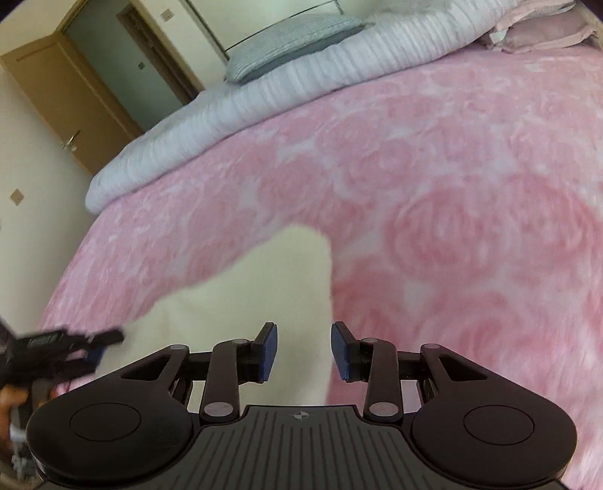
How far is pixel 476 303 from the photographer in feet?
0.500

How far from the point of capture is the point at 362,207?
268mm

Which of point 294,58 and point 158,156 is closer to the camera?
point 294,58

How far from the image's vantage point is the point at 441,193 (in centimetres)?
23.0

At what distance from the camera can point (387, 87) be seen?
435 mm

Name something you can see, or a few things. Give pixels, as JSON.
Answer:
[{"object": "cream garment", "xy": [264, 294]}]

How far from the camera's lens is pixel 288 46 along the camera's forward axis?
20.31 inches

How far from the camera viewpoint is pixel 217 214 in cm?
43.0

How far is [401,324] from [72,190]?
6.483 ft

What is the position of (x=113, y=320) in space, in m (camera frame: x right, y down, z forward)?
(-0.308, 0.087, 0.402)

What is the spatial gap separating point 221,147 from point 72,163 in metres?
1.505

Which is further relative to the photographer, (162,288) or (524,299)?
(162,288)

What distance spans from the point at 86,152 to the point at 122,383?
5.919 feet

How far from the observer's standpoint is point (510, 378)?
0.377 feet

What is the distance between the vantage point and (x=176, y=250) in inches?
16.77

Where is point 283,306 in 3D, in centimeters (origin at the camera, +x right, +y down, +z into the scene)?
(-1.0, 2.8, 20.8)

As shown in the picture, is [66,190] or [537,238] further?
[66,190]

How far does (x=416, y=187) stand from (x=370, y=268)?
0.109 metres
